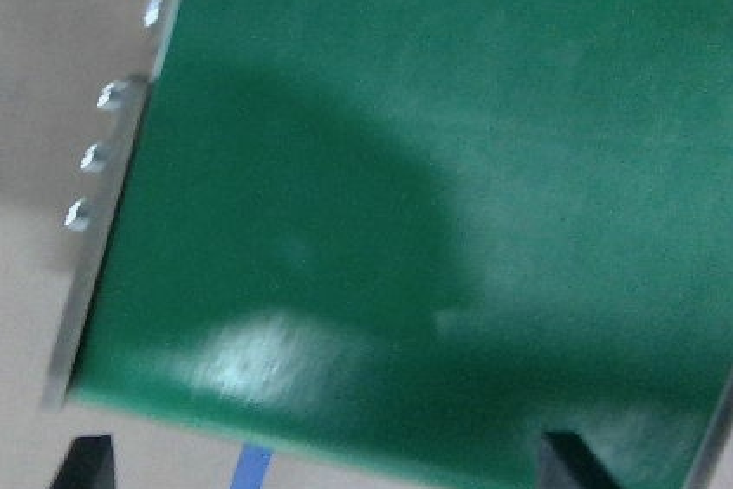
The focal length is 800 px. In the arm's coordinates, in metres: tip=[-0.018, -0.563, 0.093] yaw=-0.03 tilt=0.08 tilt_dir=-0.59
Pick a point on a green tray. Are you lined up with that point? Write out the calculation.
Green tray: at (480, 123)
Spot straight below the gripper: (313, 397)
Offset right in the image ≈ 0.038 m
Offset up in the image ≈ 0.063 m
Image right, in the arm's axes = (cos(yaw), sin(yaw)) = (cos(-0.03), sin(-0.03)) = (1.000, -0.030)
Image up, in the arm's axes = (-sin(yaw), cos(yaw)) = (0.030, 1.000)
Move = offset right × image right + offset up × image up = 0.038 × (1.000, -0.030) + 0.063 × (0.030, 1.000) = (0.040, 0.062) m
New position = tip + move = (-0.018, -0.563) + (0.040, 0.062) = (0.022, -0.501) m
Distance to move = √(0.040² + 0.062²) = 0.074 m
Lined up (within 0.02 m)? 0.074 ≥ 0.02, so no
